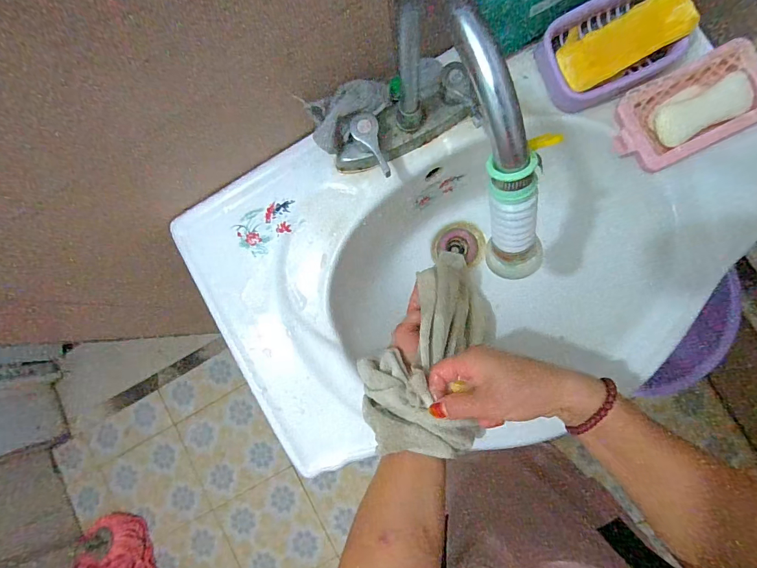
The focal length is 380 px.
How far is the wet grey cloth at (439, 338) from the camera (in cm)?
41.2
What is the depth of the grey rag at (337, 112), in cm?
38.4
